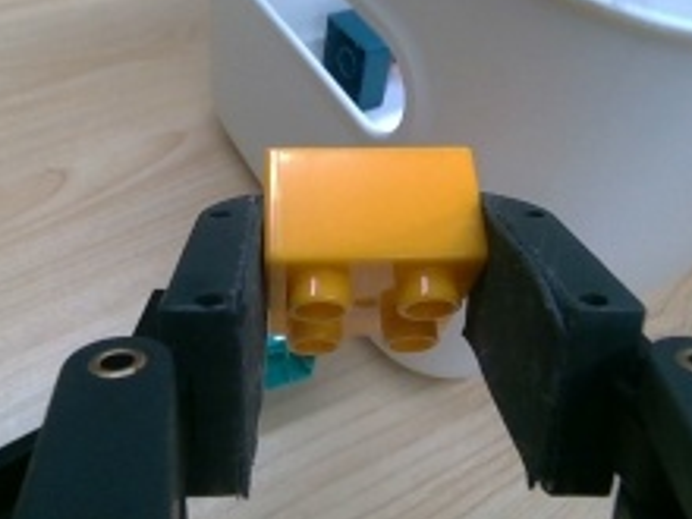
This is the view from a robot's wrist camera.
Checking the blue brick at column 360, row 58 against the orange brick at column 369, row 228, the one with less depth is the orange brick.
In the real scene, the blue brick at column 360, row 58 and the orange brick at column 369, row 228 are separated by 20.3 centimetres, point to point.
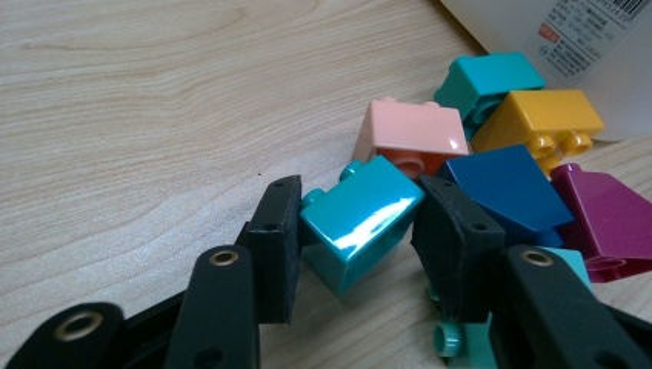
Checking the point at column 203, row 76 against the pink brick at column 411, row 131, the one with less depth is the pink brick at column 411, row 131.
In the real scene, the pink brick at column 411, row 131 and the teal brick at column 359, row 222 are separated by 4.3 centimetres, point to point.
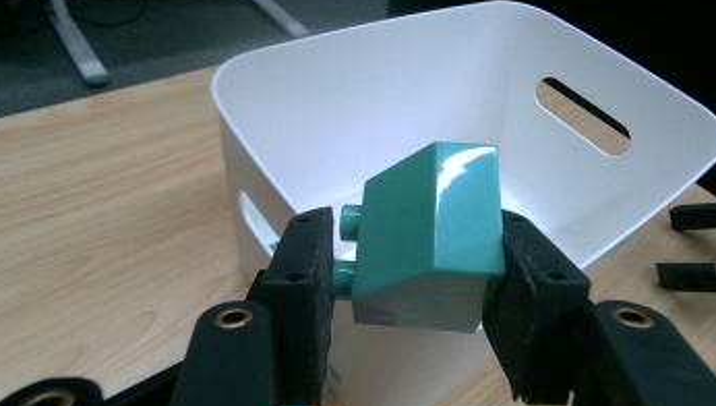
Checking the point at column 692, row 230 against the teal toy block at column 427, row 237, the one with less depth is the teal toy block at column 427, row 237.
In the real scene, the teal toy block at column 427, row 237 and the white plastic bin at column 356, row 104 are separated by 23.1 centimetres, point to point.
